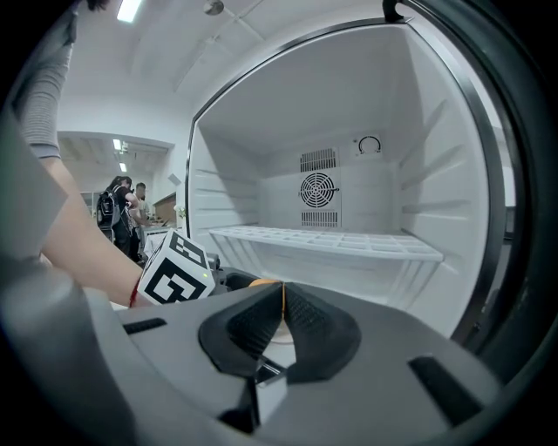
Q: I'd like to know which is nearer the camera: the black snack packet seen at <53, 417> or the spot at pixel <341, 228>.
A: Not visible
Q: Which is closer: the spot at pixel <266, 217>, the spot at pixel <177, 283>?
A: spot at pixel <177, 283>
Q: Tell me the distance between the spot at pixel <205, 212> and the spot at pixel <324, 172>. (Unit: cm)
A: 28.0
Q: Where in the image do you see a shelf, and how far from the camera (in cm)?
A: <331, 241>, 15.4 cm
